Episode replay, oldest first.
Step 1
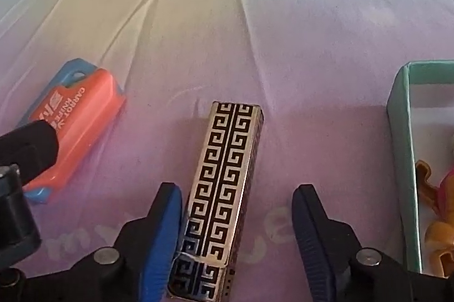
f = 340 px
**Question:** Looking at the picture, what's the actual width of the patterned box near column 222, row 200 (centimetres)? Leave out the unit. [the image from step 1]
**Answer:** 2.1

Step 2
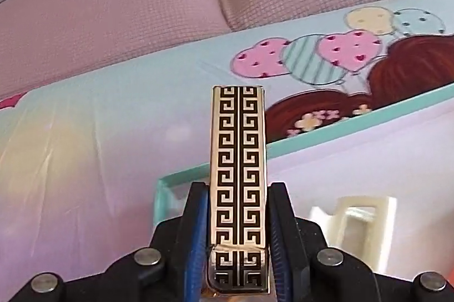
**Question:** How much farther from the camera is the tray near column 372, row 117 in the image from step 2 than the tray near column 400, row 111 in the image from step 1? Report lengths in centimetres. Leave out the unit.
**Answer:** 9.6

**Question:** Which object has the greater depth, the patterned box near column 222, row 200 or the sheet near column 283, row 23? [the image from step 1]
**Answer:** sheet

